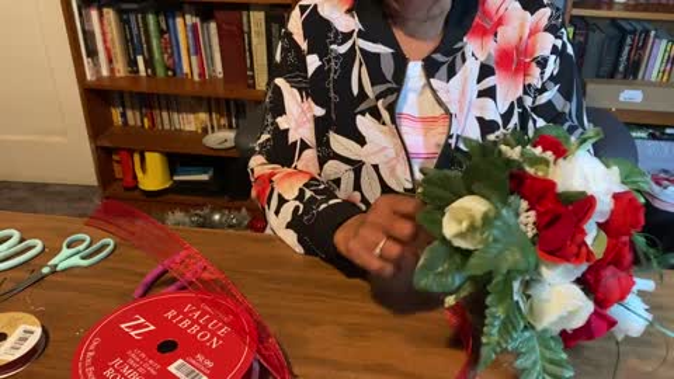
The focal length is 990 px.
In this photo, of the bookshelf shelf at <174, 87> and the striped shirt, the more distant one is the bookshelf shelf.
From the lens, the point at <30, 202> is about 347cm away.
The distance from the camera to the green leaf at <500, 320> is 142cm.
